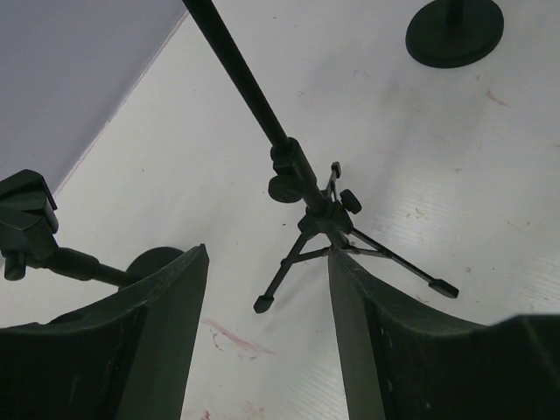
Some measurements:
In the direction the fingers point, how far is the thin black stand located at (453, 32) ahead of the jaws? Report lengths in cm. Round it. Leave out the unit.
35
What is the remaining forward travel for the fingers to reach the tripod stand located at (294, 183)? Report lengths in cm. Round it. Leave out the unit.
8
For alignment with the thin black stand located at (453, 32), what lateral step should the arm take? Report lengths in cm. Round it. Leave out the unit. Positive means right.
22
which way to nudge the arm for the tripod stand located at (294, 183), left or right
right
